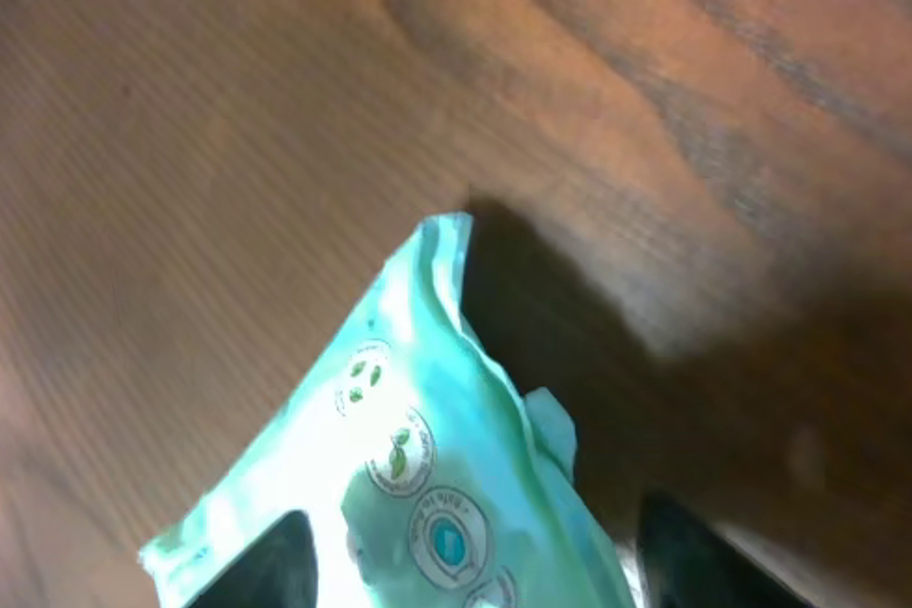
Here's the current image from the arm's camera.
Aiming the tool tip at the green packet @ (419, 458) without moving forward requires 0.6 centimeters left and 1.5 centimeters up.
